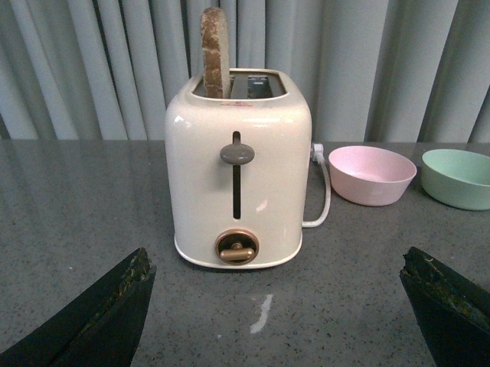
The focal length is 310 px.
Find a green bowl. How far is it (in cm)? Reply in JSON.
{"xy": [463, 185], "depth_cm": 38.5}
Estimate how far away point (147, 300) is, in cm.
9.4
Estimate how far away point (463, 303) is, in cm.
7.4
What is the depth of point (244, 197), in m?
0.250
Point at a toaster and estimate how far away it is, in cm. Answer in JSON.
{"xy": [237, 151], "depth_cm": 21.2}
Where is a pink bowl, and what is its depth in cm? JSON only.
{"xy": [380, 167], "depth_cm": 47.0}
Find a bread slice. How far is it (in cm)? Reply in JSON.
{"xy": [213, 24], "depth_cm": 27.3}
